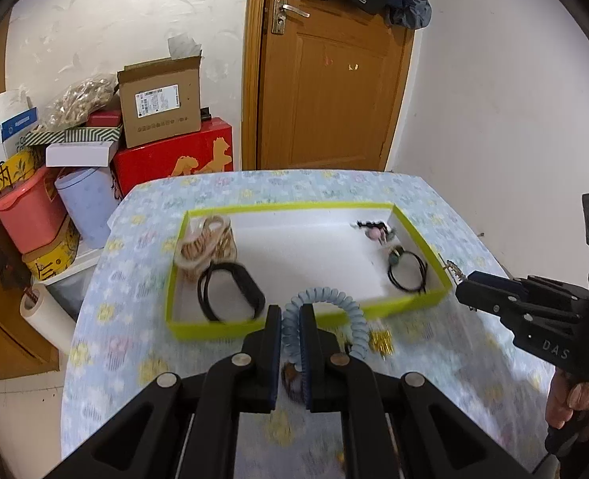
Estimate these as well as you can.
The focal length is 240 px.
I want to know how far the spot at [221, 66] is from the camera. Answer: 26.8 in
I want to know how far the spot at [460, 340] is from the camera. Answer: 7.9 in
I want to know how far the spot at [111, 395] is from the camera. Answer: 5.1 in
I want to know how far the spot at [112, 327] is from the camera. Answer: 7.0 in
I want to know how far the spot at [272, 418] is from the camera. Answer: 5.7 in
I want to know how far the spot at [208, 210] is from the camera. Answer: 10.8 in
